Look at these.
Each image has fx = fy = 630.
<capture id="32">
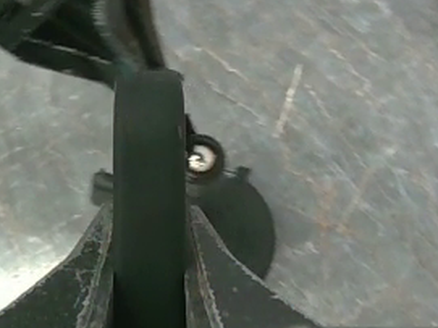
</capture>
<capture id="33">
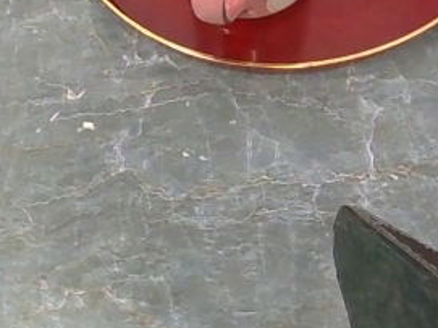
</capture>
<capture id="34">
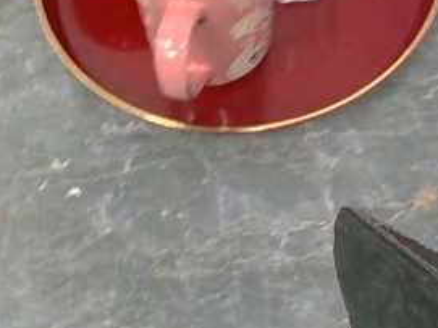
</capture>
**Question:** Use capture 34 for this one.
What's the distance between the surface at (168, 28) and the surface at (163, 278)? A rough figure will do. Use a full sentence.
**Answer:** From the surface at (168, 28) to the surface at (163, 278) it is 160 mm.

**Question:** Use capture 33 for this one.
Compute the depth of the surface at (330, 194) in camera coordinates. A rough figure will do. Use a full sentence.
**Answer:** The estimated depth of the surface at (330, 194) from the camera is 367 mm.

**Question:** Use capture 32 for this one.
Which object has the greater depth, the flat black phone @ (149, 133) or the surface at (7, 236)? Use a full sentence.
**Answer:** Ranking the flat black phone @ (149, 133) and the surface at (7, 236) by depth, the farther comes out as the surface at (7, 236).

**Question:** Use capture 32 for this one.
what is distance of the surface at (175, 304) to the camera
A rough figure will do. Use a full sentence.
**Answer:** Judging by eye, the surface at (175, 304) is 108 mm from the camera.

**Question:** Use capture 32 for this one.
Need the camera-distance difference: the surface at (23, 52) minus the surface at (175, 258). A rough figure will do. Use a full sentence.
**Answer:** With the surface at (175, 258) set to zero depth, the surface at (23, 52) sits at 179 mm.

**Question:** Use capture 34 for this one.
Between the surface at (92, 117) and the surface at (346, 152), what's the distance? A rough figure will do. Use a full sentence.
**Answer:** A string stretched from the surface at (92, 117) to the surface at (346, 152) would measure 177 mm.

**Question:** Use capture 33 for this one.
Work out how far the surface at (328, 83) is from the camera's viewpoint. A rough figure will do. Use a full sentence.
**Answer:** The camera sees the surface at (328, 83) at a depth of 389 mm.

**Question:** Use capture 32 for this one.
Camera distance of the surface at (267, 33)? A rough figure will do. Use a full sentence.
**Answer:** The surface at (267, 33) has a depth from the camera of 546 mm.

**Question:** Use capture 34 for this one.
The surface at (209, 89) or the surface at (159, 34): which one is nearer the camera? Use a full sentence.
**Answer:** Checking the surface at (209, 89) against the surface at (159, 34), the one with less depth is the surface at (159, 34).

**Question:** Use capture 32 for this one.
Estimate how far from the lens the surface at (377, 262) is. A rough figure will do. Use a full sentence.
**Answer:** The z-distance from the camera to the surface at (377, 262) is 479 mm.

